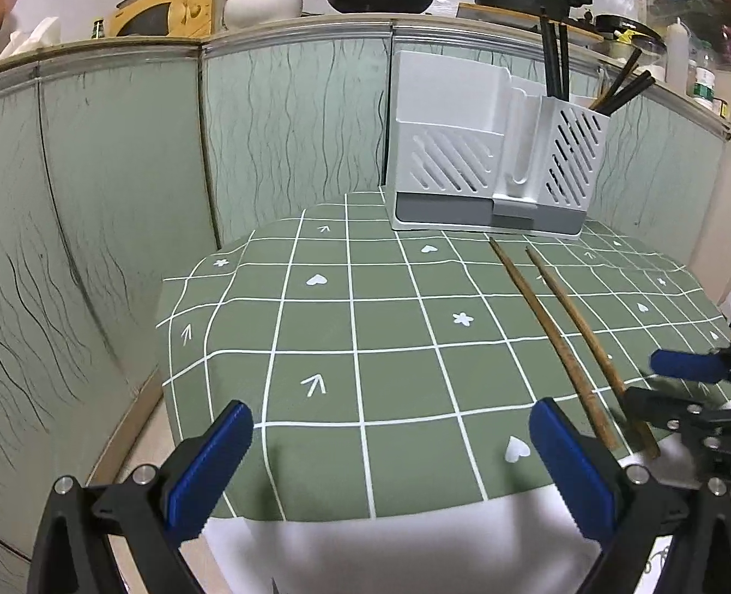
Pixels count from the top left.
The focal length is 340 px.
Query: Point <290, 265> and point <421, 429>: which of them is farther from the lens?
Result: point <290, 265>
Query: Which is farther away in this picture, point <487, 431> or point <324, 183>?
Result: point <324, 183>
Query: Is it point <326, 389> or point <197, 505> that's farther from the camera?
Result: point <326, 389>
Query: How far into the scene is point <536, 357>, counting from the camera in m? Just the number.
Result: 0.190
